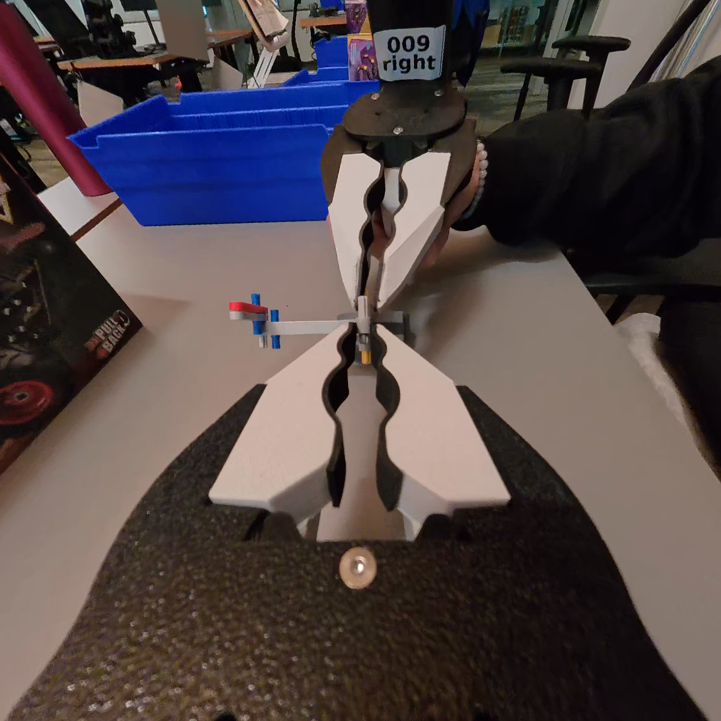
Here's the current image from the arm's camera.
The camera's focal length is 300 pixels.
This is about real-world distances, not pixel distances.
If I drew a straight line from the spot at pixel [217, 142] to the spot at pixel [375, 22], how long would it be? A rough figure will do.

Approximately 9 inches.

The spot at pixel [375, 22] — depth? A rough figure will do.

Approximately 6 inches.

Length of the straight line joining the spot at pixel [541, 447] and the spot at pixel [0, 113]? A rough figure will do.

Approximately 97 inches.

